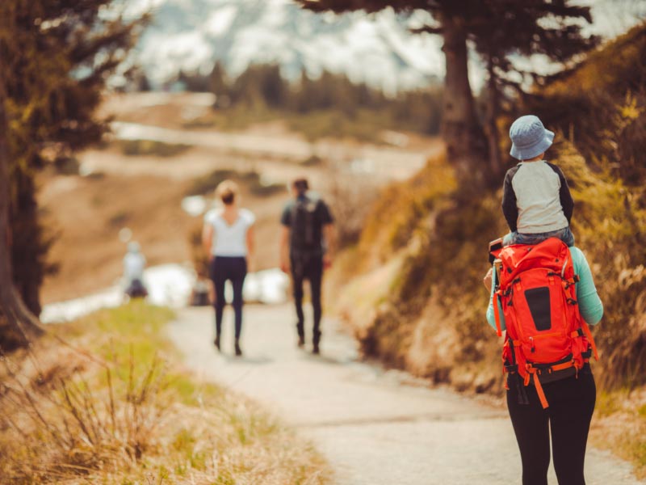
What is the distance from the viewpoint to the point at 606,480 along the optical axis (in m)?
7.78

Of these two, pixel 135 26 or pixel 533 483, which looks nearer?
pixel 533 483

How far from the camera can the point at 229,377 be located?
1395 cm

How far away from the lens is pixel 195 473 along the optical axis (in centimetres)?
768

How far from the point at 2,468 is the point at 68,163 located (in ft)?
52.1

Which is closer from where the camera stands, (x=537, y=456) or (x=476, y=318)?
(x=537, y=456)

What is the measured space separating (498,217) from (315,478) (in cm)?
739

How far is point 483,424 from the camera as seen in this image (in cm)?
1043

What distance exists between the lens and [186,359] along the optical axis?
15672 millimetres

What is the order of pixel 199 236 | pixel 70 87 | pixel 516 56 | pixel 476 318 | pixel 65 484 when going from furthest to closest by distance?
pixel 199 236, pixel 70 87, pixel 516 56, pixel 476 318, pixel 65 484

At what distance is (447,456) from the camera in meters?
8.97

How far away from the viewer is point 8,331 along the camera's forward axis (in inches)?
771

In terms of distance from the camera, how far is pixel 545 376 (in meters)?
5.80

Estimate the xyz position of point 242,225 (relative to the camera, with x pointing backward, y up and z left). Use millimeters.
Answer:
(-15914, 193, 938)

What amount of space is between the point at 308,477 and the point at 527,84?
9144mm

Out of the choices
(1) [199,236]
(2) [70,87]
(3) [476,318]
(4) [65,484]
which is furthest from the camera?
(1) [199,236]

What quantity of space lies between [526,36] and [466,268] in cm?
268

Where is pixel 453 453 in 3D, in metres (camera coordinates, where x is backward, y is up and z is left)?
(-9.11, -1.41, -0.87)

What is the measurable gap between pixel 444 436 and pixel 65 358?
20.2 ft

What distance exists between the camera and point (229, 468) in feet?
25.3

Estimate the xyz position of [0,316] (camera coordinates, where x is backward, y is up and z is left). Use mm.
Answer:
(-18672, -1012, 4419)

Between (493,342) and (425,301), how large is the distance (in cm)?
309

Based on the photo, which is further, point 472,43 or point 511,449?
point 472,43
